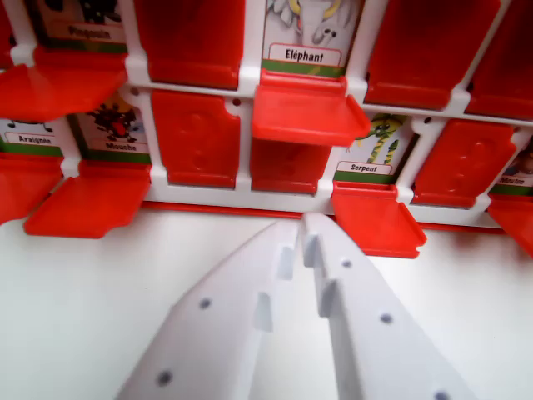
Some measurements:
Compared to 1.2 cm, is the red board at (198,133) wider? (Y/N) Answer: Y
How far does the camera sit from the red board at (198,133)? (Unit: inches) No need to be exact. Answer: 4 in
